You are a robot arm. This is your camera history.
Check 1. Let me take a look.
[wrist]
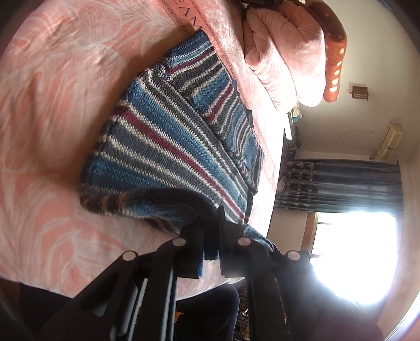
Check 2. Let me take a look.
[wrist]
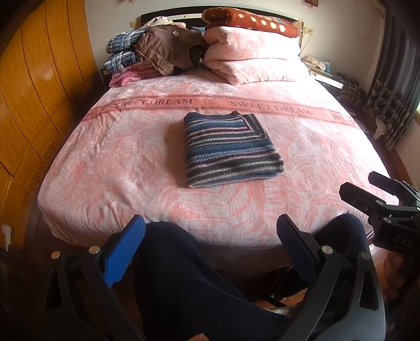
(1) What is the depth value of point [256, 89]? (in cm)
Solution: about 80cm
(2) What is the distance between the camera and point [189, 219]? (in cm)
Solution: about 36cm
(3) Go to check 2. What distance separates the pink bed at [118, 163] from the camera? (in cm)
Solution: about 48cm
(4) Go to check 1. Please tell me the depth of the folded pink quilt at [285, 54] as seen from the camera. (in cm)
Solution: about 47cm
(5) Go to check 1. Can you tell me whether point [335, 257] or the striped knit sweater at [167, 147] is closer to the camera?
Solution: the striped knit sweater at [167, 147]
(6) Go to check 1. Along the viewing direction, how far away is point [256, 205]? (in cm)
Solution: about 65cm
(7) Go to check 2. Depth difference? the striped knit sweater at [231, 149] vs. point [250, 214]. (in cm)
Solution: about 6cm
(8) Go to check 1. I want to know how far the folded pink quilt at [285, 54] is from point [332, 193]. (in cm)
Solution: about 261cm
